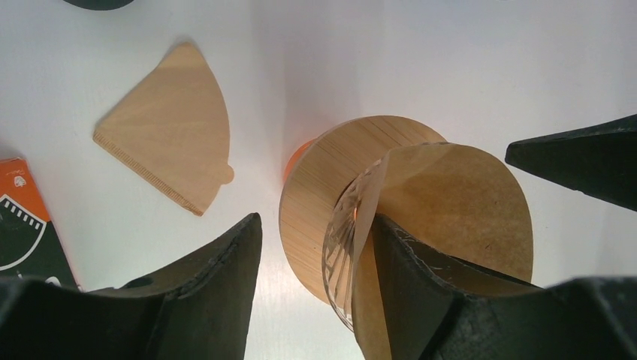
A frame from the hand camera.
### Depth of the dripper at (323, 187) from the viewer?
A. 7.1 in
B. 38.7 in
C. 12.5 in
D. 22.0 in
A. 7.1 in

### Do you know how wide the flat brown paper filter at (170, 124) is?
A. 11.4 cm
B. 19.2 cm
A. 11.4 cm

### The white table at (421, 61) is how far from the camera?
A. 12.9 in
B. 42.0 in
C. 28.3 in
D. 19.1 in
A. 12.9 in

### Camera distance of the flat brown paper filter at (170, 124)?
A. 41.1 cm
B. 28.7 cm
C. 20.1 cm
B. 28.7 cm

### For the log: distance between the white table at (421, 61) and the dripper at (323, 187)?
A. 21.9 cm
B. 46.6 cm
A. 21.9 cm

